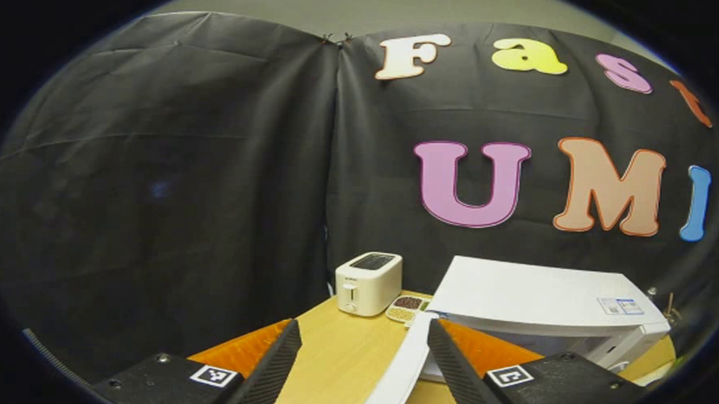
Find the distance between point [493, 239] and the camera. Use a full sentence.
Measured from the camera, point [493, 239] is 61 centimeters away.
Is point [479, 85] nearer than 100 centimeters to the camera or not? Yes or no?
Yes
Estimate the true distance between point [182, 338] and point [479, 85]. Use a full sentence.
The vector from point [182, 338] to point [479, 85] has a length of 117 centimeters.
